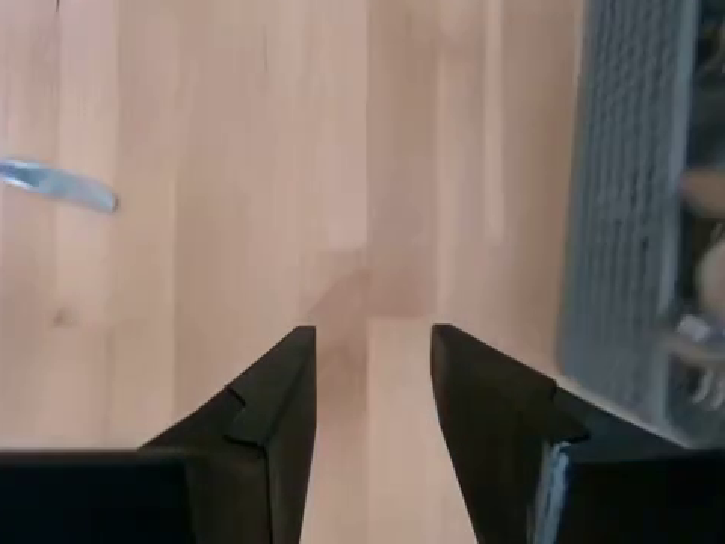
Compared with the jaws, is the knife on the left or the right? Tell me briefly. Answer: Left, no doubt.
